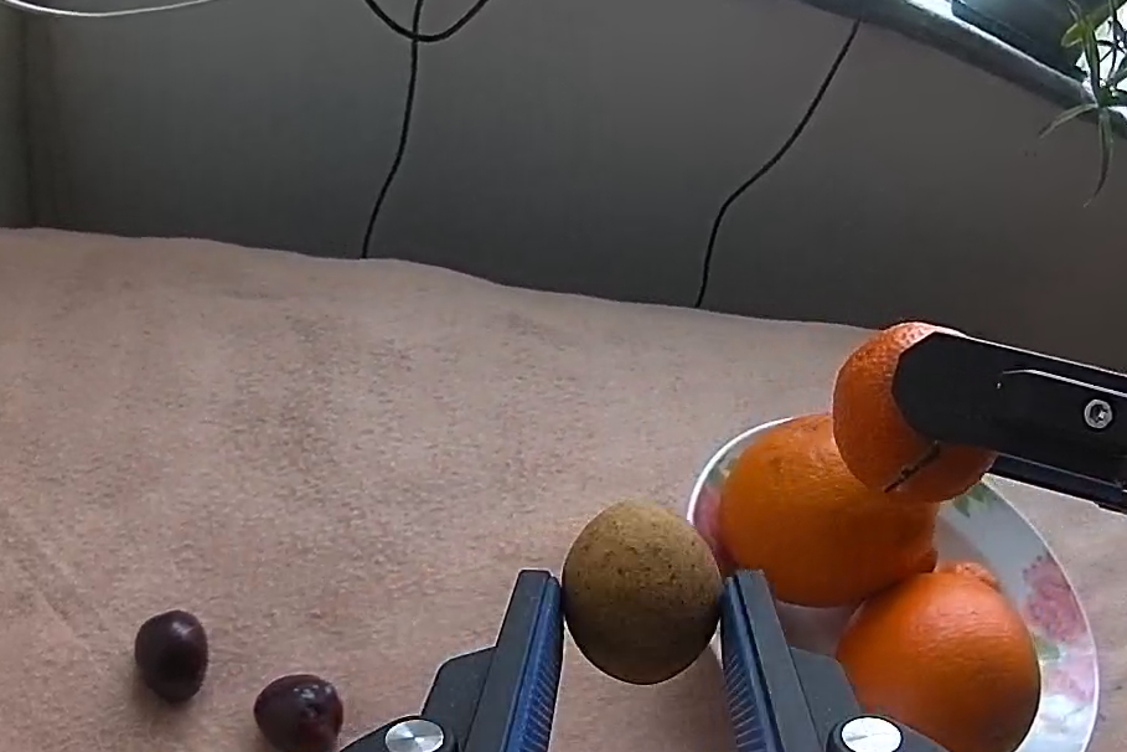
In terms of width, is the brown round fruit located at 641,609 smaller than 70 millimetres? Answer yes or no. Yes
left or right: which way does the big orange located at 811,516 go to reach the bowl located at 1049,575? Right
To head to the brown round fruit located at 641,609, should the peach towel located at 161,442 move down or up in the image? Down
Along the horizontal axis of the image, is the peach towel located at 161,442 left or right of the bowl located at 1049,575? Left
Seen in the photo, is the big orange located at 811,516 positioned left or right of the brown round fruit located at 641,609? Right
